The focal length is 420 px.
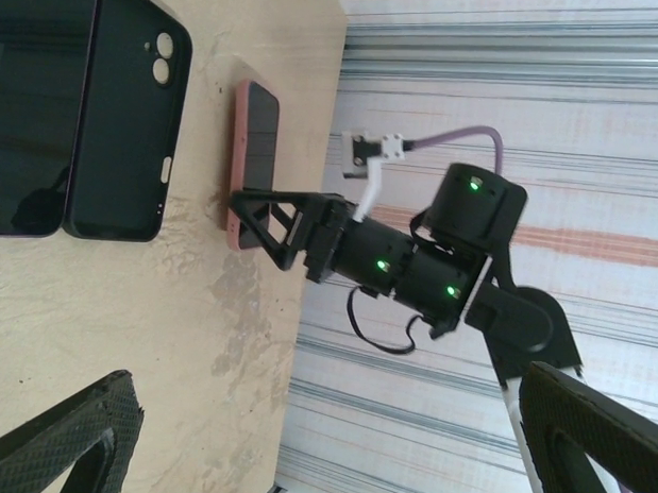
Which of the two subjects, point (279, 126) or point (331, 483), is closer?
point (279, 126)

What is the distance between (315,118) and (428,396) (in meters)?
0.44

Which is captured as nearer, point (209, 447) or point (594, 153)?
point (209, 447)

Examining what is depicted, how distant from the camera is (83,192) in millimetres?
235

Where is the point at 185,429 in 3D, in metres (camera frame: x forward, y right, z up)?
(0.380, -0.133, -0.170)

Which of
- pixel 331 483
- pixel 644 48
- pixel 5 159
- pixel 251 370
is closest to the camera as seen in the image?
pixel 5 159

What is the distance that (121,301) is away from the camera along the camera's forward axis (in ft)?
0.92

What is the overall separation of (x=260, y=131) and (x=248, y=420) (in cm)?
34.5

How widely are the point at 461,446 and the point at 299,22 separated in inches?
24.03

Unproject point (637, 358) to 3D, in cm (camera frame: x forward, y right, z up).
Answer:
(54.8, 40.5, -14.7)

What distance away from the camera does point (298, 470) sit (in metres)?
0.69

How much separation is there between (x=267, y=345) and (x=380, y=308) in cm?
20.6

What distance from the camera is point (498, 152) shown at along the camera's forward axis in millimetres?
593

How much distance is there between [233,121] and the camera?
1.216 ft

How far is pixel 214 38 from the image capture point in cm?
32.7

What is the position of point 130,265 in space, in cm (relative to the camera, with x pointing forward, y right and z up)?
(28.3, -13.8, -1.3)

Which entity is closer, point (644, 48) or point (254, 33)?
point (254, 33)

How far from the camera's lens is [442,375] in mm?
621

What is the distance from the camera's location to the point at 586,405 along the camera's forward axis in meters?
0.07

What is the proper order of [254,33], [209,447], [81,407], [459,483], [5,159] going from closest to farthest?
1. [81,407]
2. [5,159]
3. [254,33]
4. [209,447]
5. [459,483]

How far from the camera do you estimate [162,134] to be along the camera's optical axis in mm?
288

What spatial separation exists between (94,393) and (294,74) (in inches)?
17.83

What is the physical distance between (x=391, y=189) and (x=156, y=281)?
42.1 cm
